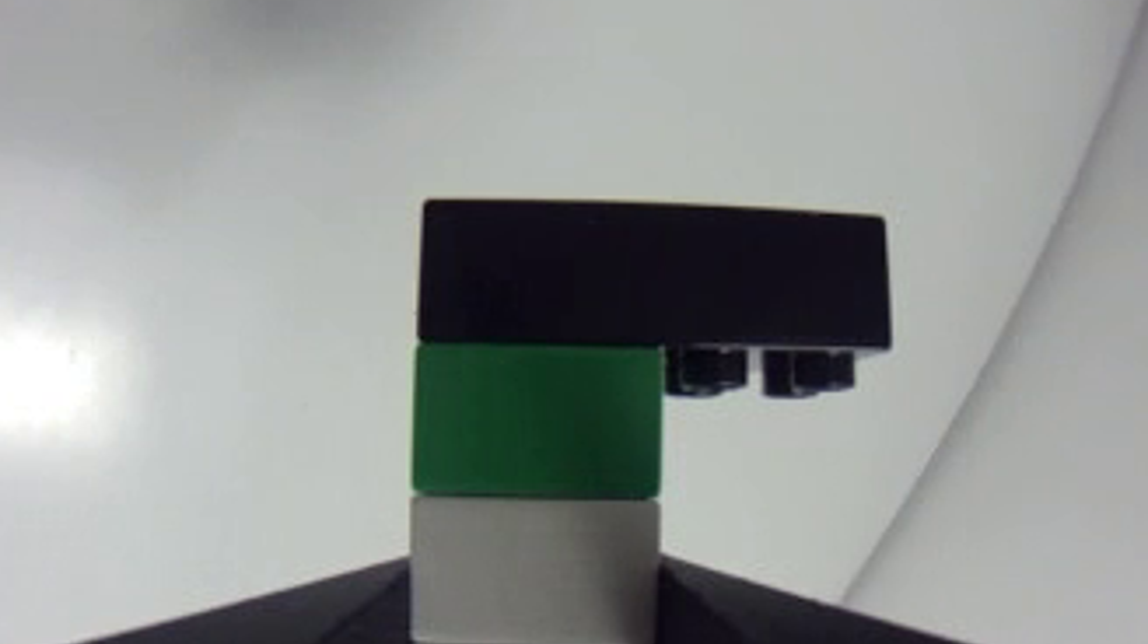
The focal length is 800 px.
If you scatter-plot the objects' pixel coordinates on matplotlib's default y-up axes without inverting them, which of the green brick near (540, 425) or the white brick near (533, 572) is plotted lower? the green brick
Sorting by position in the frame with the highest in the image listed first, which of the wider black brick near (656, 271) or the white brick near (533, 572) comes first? the wider black brick
